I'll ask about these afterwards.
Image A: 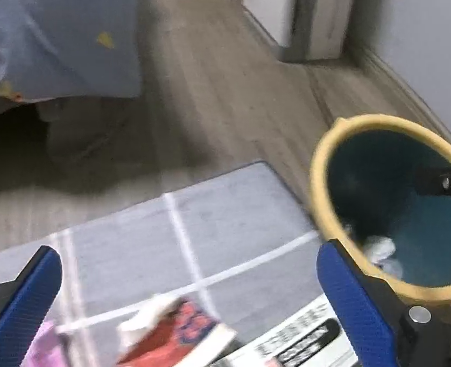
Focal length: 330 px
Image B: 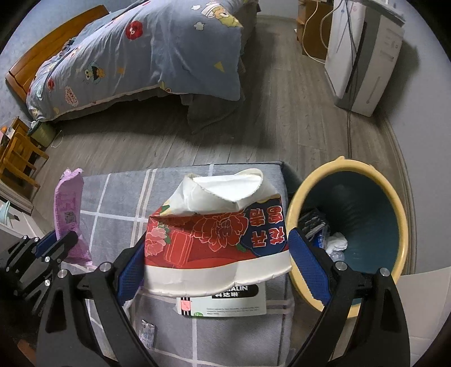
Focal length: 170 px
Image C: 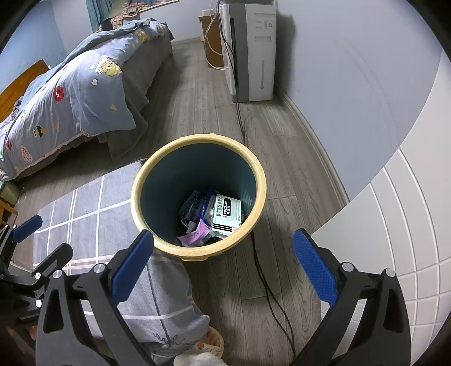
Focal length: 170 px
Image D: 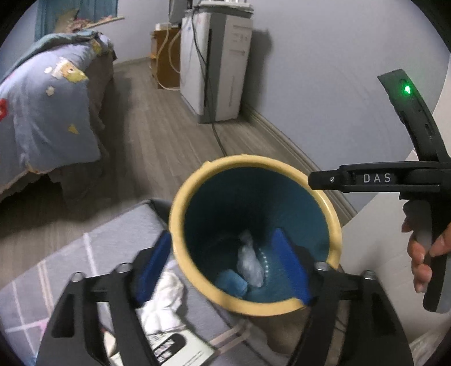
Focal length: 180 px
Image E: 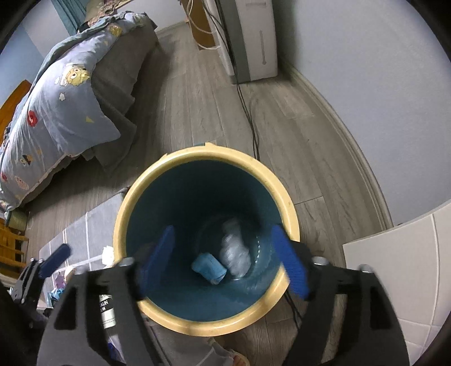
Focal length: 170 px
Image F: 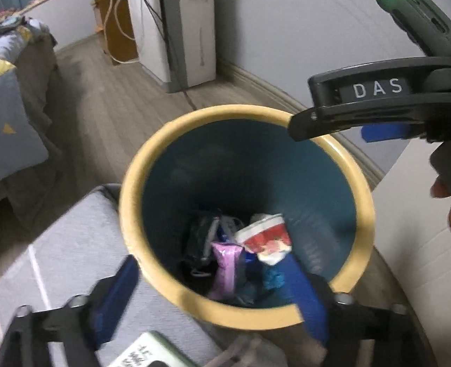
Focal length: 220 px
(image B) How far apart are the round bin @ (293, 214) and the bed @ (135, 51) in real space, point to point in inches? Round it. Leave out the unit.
26
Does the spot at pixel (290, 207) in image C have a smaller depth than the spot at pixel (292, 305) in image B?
No.
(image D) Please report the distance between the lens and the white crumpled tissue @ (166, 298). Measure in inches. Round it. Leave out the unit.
6
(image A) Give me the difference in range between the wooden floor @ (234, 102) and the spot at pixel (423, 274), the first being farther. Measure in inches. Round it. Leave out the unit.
15
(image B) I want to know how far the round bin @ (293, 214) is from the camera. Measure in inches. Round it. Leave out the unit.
9
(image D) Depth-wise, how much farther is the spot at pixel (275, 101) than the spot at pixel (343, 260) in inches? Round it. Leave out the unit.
12
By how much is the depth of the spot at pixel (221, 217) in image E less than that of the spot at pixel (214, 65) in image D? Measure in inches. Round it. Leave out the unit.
8
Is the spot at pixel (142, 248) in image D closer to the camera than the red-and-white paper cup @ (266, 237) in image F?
Yes.
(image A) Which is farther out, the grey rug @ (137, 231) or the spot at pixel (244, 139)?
spot at pixel (244, 139)
